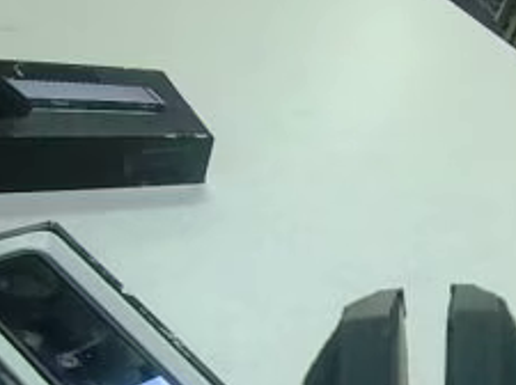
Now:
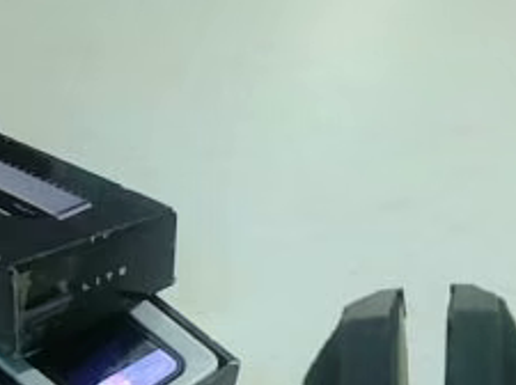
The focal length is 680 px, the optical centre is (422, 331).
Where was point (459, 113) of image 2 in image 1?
[480, 191]
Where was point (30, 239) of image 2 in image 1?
moved
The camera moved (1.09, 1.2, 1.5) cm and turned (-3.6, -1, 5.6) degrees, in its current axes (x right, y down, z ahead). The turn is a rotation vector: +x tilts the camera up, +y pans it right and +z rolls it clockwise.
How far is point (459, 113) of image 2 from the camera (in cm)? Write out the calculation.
In image 1: (480, 191)
Lens distortion: small
Corrected for the turn = (480, 191) rotated by (3.6, 1, -5.6) degrees = (477, 140)
Parallax in y = 140 − 113 = 27 px
Pixels from centre = 140 − 331 = -191 px
Depth = (focal length × move down − pixels from centre × move ahead) / parallax = (680 × 1.2 − (-191) × 1.5) / 27 = (816 − (-286.5)) / 27 = 1102.5 / 27 = 40.8 cm
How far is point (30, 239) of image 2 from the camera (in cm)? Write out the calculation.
In image 1: it moved, so can't triangulate
Depth ≈ 16.0 cm
